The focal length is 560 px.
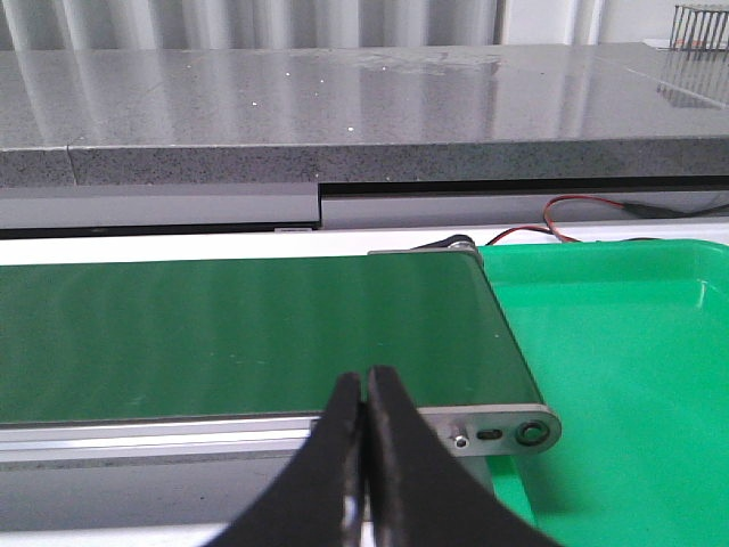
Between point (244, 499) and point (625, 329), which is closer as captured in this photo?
point (244, 499)

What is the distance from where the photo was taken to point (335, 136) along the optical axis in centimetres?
54.5

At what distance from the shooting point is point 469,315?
0.325m

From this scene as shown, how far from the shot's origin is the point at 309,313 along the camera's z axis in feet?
1.075

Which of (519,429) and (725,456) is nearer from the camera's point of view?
(519,429)

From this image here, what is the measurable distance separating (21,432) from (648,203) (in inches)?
22.84

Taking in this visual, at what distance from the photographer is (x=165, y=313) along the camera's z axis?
1.078ft

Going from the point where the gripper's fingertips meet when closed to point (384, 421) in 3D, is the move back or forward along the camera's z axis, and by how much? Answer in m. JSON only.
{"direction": "back", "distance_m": 0.026}

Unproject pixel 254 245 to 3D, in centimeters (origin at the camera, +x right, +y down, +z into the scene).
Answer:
(-10.5, -1.4, 55.2)

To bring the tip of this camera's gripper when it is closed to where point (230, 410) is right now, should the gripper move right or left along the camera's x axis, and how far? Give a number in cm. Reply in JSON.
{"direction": "left", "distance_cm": 6.3}

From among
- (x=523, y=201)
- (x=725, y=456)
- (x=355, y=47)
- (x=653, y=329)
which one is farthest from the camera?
(x=355, y=47)

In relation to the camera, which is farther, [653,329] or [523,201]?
[523,201]

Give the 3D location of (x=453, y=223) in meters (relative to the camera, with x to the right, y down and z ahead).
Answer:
(0.097, -0.038, 0.586)

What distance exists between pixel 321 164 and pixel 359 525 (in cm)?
48.1

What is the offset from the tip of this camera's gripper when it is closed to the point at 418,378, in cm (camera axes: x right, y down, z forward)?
(2.6, 2.7, 16.0)

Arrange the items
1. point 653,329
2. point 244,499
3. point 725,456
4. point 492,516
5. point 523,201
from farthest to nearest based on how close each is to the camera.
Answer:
point 523,201 → point 653,329 → point 725,456 → point 244,499 → point 492,516

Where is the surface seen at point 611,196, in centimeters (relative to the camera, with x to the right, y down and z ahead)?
(25.9, -6.6, 58.4)

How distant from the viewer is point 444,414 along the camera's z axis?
0.255 metres

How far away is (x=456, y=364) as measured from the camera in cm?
28.7

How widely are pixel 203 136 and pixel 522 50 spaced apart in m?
0.637

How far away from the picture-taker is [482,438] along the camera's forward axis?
260 mm

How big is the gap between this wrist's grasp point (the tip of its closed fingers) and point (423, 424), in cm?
2.9

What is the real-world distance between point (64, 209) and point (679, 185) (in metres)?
0.621

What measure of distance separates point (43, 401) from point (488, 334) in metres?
0.225

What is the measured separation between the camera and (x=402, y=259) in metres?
0.382

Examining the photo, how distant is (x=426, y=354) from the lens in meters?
0.294

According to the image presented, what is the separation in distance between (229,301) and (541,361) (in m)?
0.216
